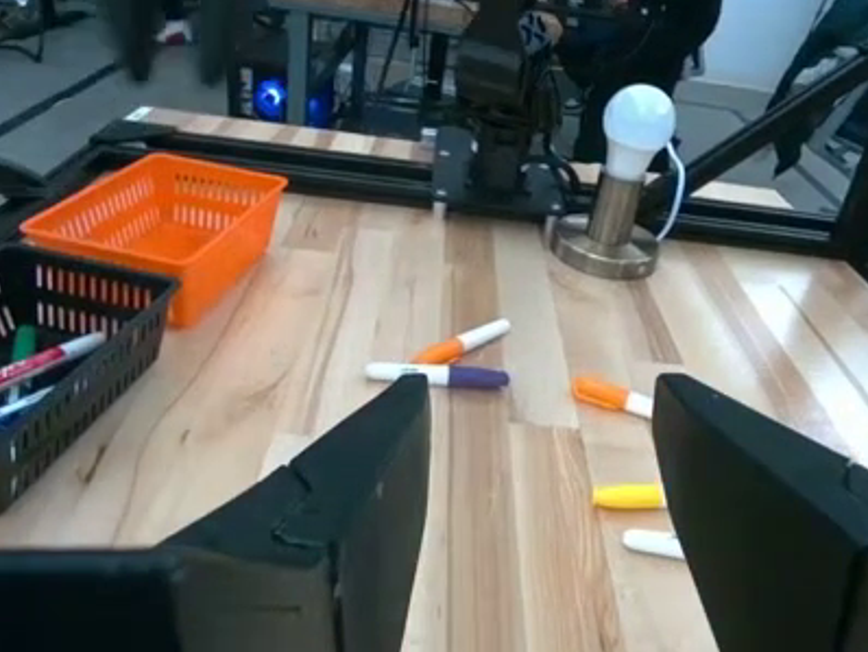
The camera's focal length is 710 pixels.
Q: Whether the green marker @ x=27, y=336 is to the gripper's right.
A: nope
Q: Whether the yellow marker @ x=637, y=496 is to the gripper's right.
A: yep
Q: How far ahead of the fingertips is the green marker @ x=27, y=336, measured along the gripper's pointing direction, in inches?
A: 11.1 in
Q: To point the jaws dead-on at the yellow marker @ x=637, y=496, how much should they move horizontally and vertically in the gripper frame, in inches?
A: 2.8 in to the right, then 6.9 in down
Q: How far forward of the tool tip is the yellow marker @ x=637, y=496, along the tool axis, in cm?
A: 21.7 cm
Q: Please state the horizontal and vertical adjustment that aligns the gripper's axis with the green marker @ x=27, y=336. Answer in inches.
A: 11.1 in to the left, then 4.5 in down
